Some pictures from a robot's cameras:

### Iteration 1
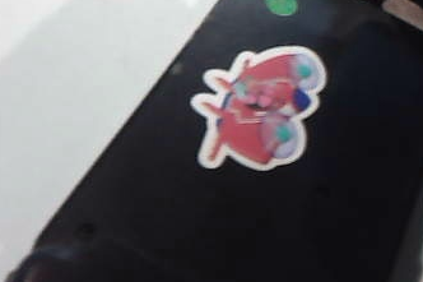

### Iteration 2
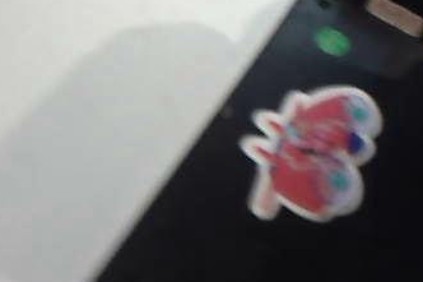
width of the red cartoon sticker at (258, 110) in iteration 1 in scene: 0.035m
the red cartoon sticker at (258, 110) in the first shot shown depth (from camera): 0.161m
